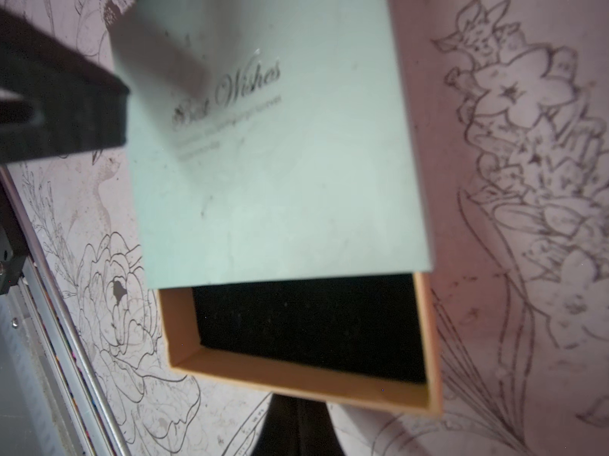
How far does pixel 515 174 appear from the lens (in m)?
0.072

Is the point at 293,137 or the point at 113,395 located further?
the point at 113,395

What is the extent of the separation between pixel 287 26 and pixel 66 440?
317 mm

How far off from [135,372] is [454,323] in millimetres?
185

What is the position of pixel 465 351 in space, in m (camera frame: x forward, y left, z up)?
(0.081, -0.049, -0.035)

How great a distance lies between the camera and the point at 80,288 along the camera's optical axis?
0.185m

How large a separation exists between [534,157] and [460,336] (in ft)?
0.170

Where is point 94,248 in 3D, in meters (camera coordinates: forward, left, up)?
(0.172, 0.146, -0.013)

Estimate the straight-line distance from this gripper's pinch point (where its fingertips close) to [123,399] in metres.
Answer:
0.154

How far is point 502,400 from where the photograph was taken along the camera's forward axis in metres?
0.078

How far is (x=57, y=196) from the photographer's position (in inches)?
7.46

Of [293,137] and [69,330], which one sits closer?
[293,137]

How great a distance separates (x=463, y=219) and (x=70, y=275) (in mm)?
257

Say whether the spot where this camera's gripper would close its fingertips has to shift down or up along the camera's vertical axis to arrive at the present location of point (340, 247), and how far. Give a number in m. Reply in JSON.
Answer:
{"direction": "up", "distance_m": 0.045}

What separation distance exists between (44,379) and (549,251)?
34.6 centimetres

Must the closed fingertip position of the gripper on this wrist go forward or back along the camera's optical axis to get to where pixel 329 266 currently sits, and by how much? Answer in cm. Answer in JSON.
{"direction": "back", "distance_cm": 3.3}

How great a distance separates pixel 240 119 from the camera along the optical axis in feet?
0.225

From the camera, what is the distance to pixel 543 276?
2.83 inches

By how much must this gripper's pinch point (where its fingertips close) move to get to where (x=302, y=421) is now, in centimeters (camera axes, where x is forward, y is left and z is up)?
(-2.9, -0.2, 0.3)

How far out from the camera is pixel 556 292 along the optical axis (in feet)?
0.233

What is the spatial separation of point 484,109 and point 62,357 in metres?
0.313

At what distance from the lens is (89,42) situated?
15.5 cm

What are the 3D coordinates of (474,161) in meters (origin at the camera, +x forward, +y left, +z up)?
(0.076, -0.049, 0.018)

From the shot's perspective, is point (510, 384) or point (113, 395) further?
point (113, 395)

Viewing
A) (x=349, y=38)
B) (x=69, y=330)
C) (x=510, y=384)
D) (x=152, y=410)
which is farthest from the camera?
(x=69, y=330)

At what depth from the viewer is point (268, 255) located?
7.0 cm

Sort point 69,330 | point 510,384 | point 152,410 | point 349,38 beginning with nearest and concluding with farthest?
point 349,38, point 510,384, point 152,410, point 69,330
